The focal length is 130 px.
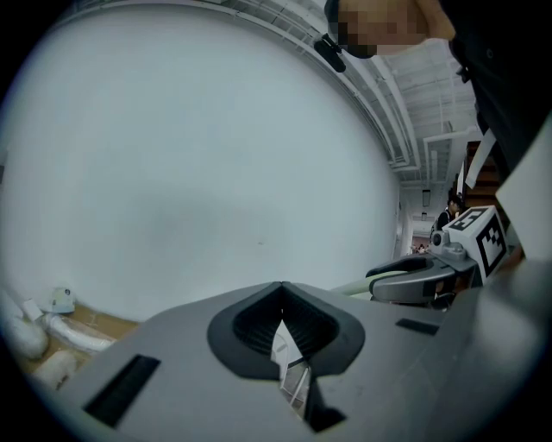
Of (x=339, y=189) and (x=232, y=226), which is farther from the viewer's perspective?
(x=339, y=189)

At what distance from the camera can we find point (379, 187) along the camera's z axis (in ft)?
4.480

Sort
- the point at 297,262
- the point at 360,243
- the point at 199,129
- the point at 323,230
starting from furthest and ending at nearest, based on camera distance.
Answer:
the point at 360,243
the point at 323,230
the point at 297,262
the point at 199,129

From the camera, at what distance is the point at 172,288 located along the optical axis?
0.372m

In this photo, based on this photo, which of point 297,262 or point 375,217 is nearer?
point 297,262

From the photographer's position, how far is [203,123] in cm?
40.6

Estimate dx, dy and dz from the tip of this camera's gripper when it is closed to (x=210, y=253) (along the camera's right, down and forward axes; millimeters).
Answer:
(-258, 74, 340)

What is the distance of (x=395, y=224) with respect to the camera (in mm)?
1944

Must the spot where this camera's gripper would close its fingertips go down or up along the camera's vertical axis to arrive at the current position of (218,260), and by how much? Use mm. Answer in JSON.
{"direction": "down", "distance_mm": 104}

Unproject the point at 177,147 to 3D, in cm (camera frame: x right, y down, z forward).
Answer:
(-35.9, -26.2, 36.8)

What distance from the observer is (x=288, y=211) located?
0.629m

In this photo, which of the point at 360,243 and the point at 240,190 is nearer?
the point at 240,190

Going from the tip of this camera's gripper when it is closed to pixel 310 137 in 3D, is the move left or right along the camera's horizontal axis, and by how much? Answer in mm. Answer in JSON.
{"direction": "right", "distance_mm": 193}

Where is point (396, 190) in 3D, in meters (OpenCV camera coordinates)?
(2.348, -0.575, 1.993)

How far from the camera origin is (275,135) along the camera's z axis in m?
0.575

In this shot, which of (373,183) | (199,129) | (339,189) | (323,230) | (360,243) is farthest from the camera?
(373,183)

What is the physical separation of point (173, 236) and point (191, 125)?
0.420 meters

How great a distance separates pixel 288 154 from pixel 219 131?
340 millimetres

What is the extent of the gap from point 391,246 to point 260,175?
2.512m

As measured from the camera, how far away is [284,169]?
0.609 m

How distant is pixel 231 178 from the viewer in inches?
19.04

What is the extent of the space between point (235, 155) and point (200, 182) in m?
0.175

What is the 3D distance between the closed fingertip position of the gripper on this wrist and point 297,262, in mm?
595

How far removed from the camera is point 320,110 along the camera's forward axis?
2.479 feet

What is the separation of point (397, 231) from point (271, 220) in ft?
9.615

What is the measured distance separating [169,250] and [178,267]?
0.067m

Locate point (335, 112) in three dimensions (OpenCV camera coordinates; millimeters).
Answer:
(502, -907, 863)
